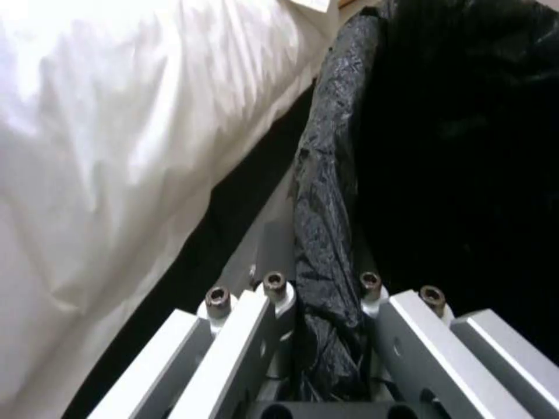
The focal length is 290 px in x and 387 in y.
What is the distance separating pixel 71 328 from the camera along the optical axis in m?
0.255

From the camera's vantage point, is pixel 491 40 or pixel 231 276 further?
pixel 231 276

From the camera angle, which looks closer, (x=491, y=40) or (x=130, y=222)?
(x=491, y=40)

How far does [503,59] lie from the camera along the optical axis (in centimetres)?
15.2

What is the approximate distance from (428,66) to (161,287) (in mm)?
344

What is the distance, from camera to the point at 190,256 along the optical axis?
0.420 metres

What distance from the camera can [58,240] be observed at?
0.240m

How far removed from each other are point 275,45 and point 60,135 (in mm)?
469

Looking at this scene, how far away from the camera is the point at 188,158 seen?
364 mm

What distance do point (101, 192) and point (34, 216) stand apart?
0.056 m

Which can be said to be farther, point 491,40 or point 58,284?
point 58,284

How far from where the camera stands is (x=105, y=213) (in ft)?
0.903

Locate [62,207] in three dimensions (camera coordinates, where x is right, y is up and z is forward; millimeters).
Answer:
(-189, 3, 245)

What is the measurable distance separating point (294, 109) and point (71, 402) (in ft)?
2.172

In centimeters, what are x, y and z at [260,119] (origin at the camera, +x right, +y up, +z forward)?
(-4.0, 13.5, 55.4)

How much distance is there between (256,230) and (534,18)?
0.490 meters

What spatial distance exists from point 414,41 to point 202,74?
336 millimetres

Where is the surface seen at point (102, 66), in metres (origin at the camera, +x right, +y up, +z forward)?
(-0.191, 0.117, 0.302)

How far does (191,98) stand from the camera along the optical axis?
38.6cm

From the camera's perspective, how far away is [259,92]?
538 mm

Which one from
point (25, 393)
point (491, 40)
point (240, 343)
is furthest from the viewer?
point (25, 393)

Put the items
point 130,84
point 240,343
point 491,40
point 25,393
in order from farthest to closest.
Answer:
point 130,84
point 25,393
point 491,40
point 240,343

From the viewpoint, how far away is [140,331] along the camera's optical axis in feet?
1.114
